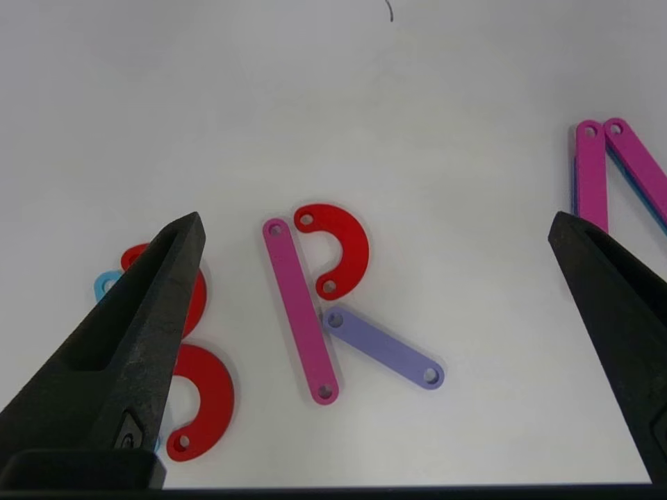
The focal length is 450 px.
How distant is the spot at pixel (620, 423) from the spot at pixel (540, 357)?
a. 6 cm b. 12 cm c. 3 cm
a

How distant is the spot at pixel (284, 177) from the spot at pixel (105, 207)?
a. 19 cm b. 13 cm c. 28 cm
b

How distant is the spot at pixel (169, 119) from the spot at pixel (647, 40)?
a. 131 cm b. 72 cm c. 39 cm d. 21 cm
c

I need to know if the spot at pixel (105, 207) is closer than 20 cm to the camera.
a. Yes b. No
b

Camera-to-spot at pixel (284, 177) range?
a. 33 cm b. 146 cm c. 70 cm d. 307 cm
a

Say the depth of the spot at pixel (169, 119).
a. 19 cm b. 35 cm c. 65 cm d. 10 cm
b

